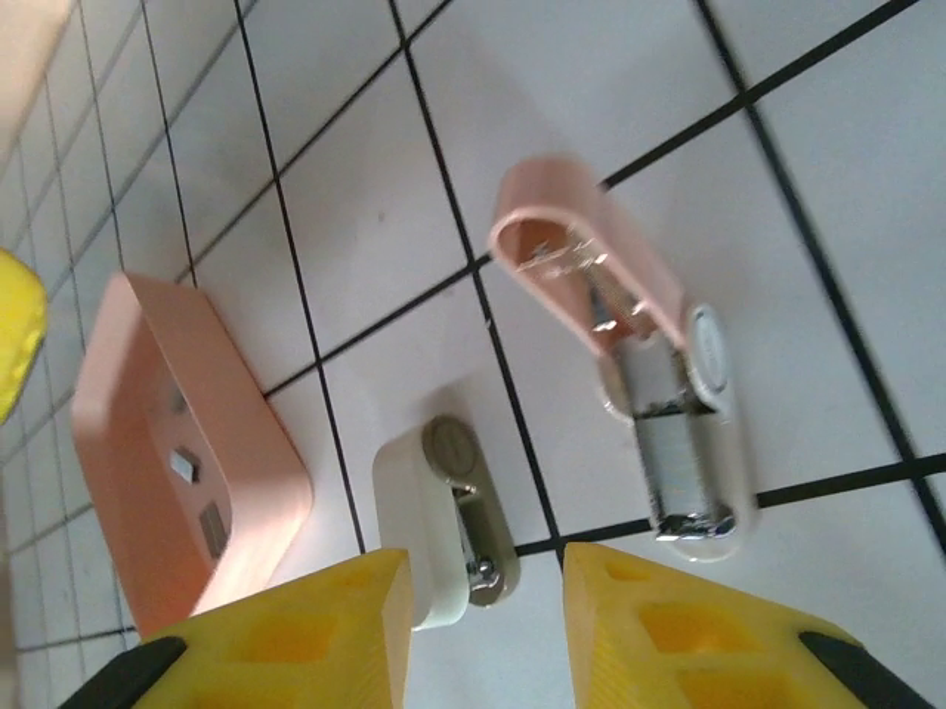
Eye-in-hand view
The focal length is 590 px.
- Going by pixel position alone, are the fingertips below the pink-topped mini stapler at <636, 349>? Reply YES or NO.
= YES
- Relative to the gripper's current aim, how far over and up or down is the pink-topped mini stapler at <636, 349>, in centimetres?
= 3.9 to the right / 0.9 up
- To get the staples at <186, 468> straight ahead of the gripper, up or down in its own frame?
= down
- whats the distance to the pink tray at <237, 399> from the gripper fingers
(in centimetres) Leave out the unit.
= 22.6
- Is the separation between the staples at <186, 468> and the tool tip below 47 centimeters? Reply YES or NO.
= YES
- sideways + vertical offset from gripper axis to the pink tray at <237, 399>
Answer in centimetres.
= 11.8 to the left / 7.2 down
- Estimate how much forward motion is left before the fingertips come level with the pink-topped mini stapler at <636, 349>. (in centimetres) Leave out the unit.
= 6.6
